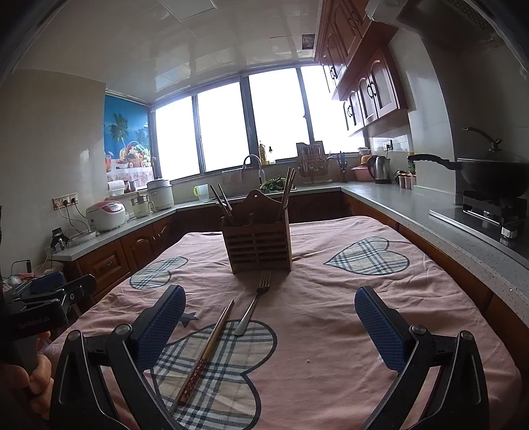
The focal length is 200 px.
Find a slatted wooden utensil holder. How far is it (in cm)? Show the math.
Pixel: (258, 245)
Opposite edges: (252, 191), (258, 269)
Apparent size = √((258 − 252)² + (269 − 191)²) = 78 px
Actual size ≈ 18.8 cm
Distance from the camera = focal length × actual size / apparent size = 200 × 18.8 / 78 = 48.2 cm
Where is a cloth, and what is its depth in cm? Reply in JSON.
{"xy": [324, 375], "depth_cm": 18.1}
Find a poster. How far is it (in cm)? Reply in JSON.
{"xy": [125, 127], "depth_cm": 172.8}
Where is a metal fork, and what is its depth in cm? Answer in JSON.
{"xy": [263, 287], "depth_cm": 39.8}
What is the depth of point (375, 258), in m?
0.42
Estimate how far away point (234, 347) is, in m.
0.25
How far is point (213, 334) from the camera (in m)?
0.27
